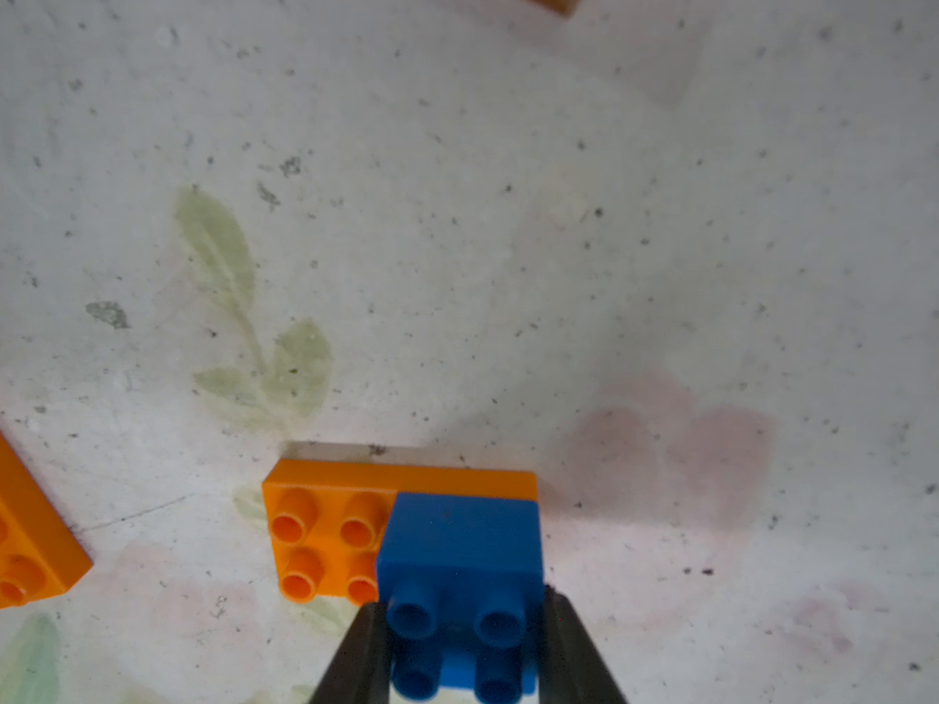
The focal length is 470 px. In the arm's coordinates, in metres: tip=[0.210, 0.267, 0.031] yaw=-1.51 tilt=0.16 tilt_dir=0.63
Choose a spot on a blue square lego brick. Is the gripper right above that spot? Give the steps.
Blue square lego brick: pixel (462, 562)
Spot straight below the gripper: (460, 624)
Offset right in the picture ≈ 0.001 m
Offset up in the picture ≈ 0.018 m
Picture right, in the arm's axes = (cos(yaw), sin(yaw)) = (cos(-1.51), sin(-1.51)) = (0.061, -0.998)
Picture up, in the arm's axes = (-sin(yaw), cos(yaw)) = (0.998, 0.061)
Move = offset right · picture right + offset up · picture up = 0.001 · (0.061, -0.998) + 0.018 · (0.998, 0.061) = (0.018, 0.000) m
Target = tip + move = (0.210, 0.267) + (0.018, 0.000) = (0.228, 0.267) m
Length of the move = √(0.018² + 0.000²) = 0.018 m
Lined up (within 0.02 m)? 0.018 < 0.02, so yes
